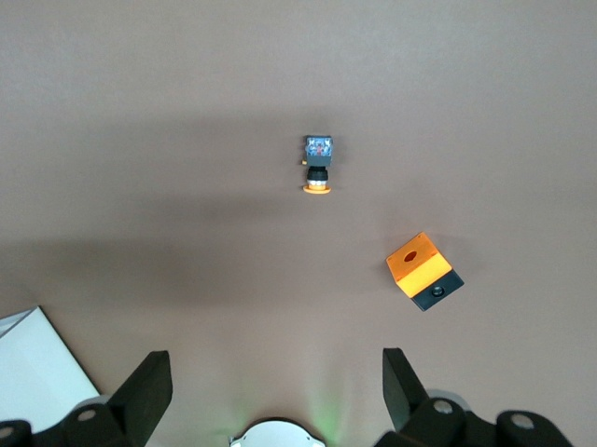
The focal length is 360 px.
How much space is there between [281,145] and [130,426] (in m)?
0.430

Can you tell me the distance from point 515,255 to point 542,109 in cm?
22.0

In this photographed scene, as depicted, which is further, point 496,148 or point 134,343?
point 134,343

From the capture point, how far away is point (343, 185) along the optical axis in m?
0.526

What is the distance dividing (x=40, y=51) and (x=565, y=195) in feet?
2.466

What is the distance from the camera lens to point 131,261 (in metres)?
0.578

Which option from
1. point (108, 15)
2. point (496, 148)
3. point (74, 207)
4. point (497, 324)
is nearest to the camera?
point (108, 15)

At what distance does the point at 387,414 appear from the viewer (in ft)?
2.278

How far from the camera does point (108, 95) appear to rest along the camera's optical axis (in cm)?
48.5

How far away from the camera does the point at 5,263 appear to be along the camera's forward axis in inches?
22.94

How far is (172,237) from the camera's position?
22.11 inches

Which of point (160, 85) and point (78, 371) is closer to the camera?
point (160, 85)

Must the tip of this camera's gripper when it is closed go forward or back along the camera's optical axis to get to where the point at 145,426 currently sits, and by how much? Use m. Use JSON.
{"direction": "back", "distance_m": 0.038}

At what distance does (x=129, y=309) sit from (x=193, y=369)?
162 mm

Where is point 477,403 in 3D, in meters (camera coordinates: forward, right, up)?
(0.679, 0.335, -0.340)

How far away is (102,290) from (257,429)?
15.27 inches

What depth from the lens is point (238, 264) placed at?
0.577m

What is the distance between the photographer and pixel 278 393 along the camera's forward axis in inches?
26.74

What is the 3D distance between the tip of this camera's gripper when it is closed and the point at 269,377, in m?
0.550

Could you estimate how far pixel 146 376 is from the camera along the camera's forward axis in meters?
0.130

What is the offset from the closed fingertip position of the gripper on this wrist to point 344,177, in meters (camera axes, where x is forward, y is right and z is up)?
(0.358, 0.074, 0.128)

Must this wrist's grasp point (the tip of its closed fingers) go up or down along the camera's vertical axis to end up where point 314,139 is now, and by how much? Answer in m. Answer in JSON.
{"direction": "up", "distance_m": 0.174}

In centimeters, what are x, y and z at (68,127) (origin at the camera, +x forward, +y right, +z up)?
(50.1, -32.6, 13.7)

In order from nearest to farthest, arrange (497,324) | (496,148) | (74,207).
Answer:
(496,148)
(74,207)
(497,324)

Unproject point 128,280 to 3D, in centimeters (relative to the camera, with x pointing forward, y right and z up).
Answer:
(59.1, -28.4, -9.2)

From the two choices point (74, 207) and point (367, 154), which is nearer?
point (367, 154)

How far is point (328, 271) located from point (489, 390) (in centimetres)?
39.6
